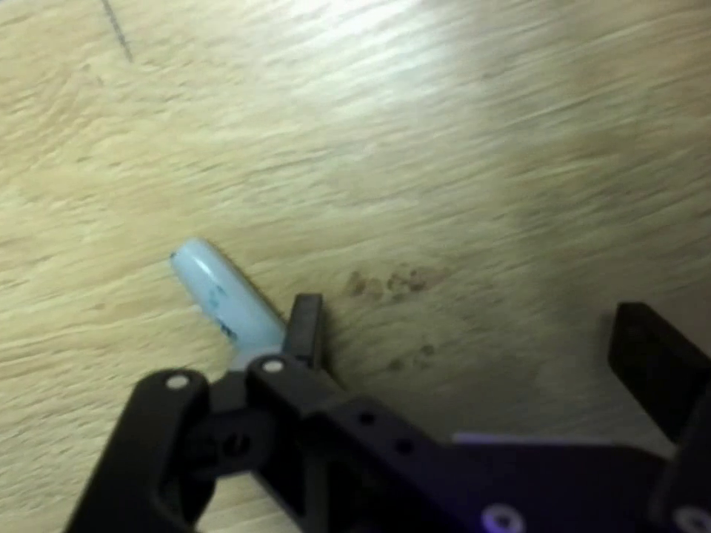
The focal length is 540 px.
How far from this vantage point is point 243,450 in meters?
0.115

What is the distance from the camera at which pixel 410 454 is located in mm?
84

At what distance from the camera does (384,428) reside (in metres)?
0.090

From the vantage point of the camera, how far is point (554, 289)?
6.93 inches

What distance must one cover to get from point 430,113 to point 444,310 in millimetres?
62

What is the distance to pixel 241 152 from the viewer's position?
0.544 ft

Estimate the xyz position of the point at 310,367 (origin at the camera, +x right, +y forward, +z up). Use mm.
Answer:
(-10, 127, -24)

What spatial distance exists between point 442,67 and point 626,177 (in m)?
0.066

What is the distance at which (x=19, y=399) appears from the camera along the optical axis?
18.6 centimetres

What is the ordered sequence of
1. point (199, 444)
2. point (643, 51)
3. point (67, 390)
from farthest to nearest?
1. point (67, 390)
2. point (643, 51)
3. point (199, 444)

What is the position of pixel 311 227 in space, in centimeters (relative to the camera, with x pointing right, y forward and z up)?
(-1.4, 17.1, 1.2)

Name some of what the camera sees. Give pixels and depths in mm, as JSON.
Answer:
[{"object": "marker", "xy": [221, 292], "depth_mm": 167}]

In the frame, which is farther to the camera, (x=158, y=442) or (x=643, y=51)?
(x=643, y=51)

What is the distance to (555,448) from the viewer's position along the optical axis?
0.095 meters

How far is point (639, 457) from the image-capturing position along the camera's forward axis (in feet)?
0.305

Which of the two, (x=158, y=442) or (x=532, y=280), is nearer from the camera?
(x=158, y=442)

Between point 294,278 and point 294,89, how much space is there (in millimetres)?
58

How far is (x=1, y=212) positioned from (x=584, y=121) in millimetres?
182
